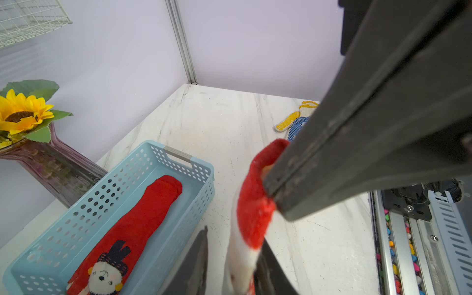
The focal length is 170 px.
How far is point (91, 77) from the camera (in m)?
0.469
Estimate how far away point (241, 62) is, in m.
0.683
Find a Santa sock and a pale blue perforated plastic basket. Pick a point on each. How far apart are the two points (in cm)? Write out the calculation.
Santa sock: pixel (100, 275), depth ≈ 27.8 cm
Pale blue perforated plastic basket: pixel (40, 272), depth ≈ 27.6 cm
Difference in the image plane ≈ 10.1 cm
Depth difference = 27.8 − 27.6 = 0.2 cm
Straight-line distance = √(difference in the image plane² + depth difference²) = √(10.1² + 0.2²) = 10.1 cm
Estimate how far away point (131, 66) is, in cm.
56.4
